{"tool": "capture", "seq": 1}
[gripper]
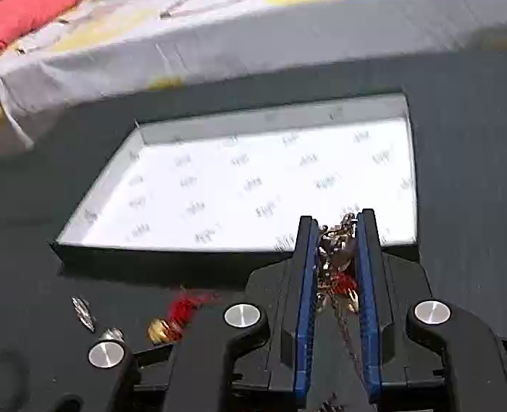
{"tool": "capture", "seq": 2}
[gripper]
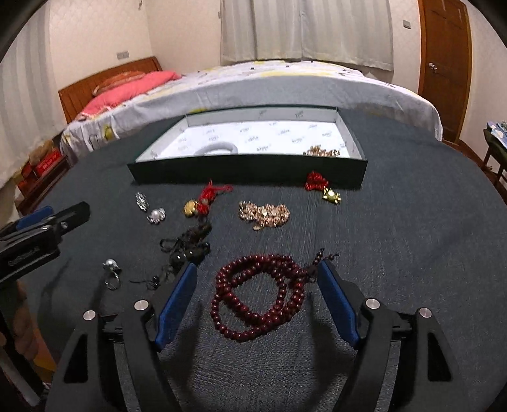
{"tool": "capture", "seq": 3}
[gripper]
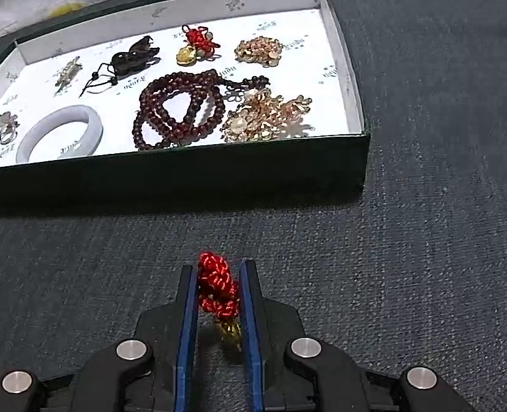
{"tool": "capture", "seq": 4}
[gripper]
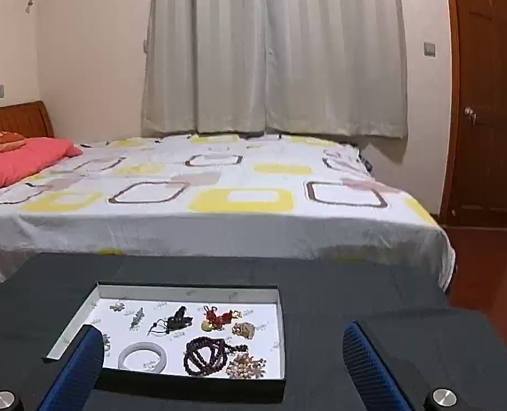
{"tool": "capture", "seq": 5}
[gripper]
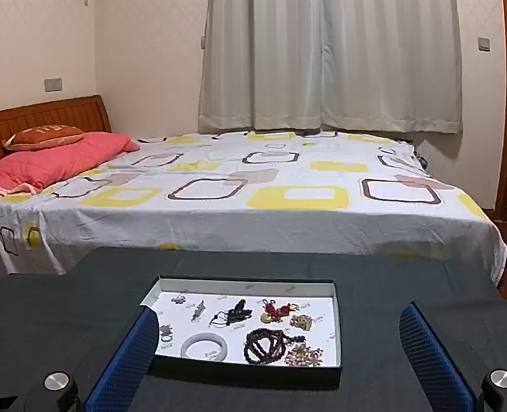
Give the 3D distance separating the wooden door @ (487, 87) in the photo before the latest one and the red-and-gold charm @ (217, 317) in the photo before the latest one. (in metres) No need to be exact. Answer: 2.41 metres
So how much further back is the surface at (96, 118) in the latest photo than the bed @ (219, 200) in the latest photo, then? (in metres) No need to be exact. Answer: 1.40 metres
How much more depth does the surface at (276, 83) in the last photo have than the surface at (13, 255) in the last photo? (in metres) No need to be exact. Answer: 0.97 metres
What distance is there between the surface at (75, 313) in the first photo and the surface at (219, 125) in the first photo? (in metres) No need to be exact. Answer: 0.26 metres
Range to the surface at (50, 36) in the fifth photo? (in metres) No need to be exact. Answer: 1.80 metres
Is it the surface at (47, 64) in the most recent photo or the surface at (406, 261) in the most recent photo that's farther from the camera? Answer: The surface at (47, 64) in the most recent photo
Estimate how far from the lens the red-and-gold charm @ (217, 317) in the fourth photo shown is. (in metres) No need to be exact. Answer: 0.52 metres
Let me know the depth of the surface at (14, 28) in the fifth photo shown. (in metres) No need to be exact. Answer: 1.49 metres
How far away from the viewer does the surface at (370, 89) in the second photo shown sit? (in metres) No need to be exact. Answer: 0.44 metres
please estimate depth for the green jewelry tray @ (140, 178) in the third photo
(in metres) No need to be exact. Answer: 0.17 metres
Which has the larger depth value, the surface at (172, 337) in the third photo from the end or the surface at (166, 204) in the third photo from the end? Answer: The surface at (166, 204) in the third photo from the end
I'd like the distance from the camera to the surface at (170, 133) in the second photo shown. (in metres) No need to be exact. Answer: 0.36 metres
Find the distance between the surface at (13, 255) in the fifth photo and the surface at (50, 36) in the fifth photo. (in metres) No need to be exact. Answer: 1.58 metres
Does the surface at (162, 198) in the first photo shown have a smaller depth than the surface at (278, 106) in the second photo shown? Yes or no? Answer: No
